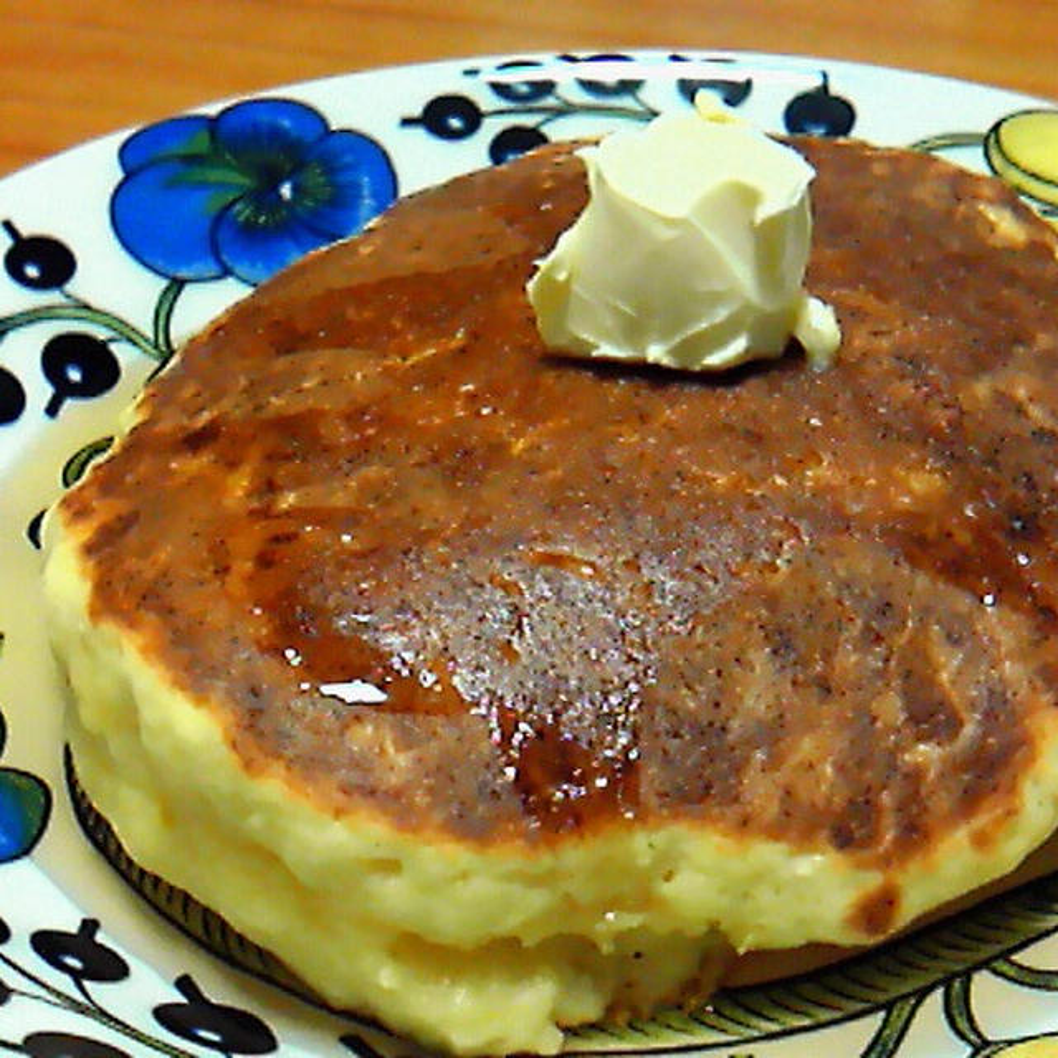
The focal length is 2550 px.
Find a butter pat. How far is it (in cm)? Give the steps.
Position in the image: (686, 250)
Edge pixels: (531, 293), (809, 217)
Apparent span = sqrt((809 - 531)**2 + (293 - 217)**2) = 288 px
Physical span ~ 3.0 cm
Distance from the camera = focal length * physical span / apparent span = 2550 * 3.0 / 288 = 26.6 cm
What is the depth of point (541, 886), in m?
0.243
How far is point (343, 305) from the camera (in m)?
0.290
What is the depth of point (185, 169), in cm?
35.7
